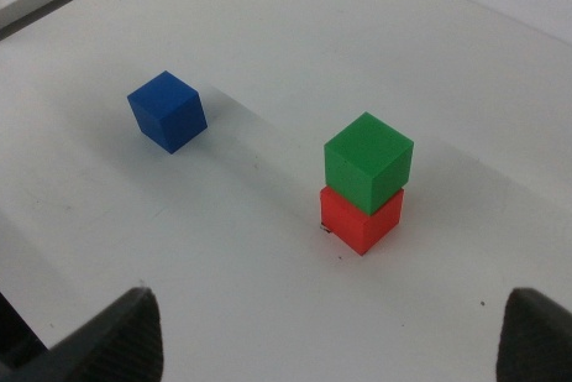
**What lateral offset do the fingertips have to make up to be aligned with the blue cube at [167, 113]?**
left by 132 mm

**How far ahead, along the approach direction, is the blue cube at [167, 113] from the gripper fingers?**
about 418 mm

